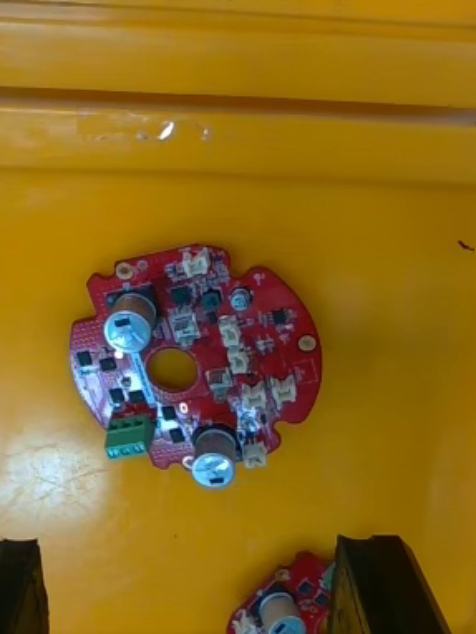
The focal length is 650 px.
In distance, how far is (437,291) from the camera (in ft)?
0.826

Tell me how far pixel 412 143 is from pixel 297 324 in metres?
0.088

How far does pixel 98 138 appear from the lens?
0.149 meters

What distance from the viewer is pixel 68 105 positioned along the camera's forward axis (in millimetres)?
146

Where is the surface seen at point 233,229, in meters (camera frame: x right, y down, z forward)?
(-0.002, -0.031, 0.230)

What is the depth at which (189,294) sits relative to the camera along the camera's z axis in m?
0.227

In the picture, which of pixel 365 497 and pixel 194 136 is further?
pixel 365 497

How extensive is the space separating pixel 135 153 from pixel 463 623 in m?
0.286

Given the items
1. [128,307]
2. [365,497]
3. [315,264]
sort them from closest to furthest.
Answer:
[128,307] < [315,264] < [365,497]

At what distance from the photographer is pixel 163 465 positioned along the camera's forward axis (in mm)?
263

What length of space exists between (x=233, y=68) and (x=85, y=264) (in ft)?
0.343

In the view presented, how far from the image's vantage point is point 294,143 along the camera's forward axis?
6.14 inches

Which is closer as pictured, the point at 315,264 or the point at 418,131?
the point at 418,131

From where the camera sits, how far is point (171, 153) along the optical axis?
0.503 ft

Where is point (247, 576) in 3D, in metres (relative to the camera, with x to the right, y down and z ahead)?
(0.004, 0.114, 0.300)

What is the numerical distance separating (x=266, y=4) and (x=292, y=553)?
0.225 meters

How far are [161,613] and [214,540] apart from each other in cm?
4.7

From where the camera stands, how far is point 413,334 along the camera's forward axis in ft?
0.848

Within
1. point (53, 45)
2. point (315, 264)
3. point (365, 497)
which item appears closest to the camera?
point (53, 45)

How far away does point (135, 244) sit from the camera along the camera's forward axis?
22.7 centimetres

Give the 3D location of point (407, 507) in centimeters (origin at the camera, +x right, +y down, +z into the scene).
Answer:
(7.2, 8.1, 29.5)

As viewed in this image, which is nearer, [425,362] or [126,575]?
[425,362]

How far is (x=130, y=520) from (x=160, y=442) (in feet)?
0.148
